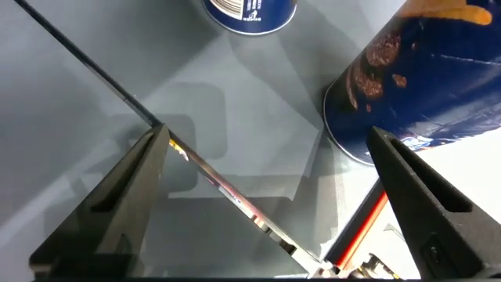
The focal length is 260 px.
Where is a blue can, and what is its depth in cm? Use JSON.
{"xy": [249, 16], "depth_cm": 16.1}
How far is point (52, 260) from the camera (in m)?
0.064
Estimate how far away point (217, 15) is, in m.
0.168
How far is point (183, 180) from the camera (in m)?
0.145
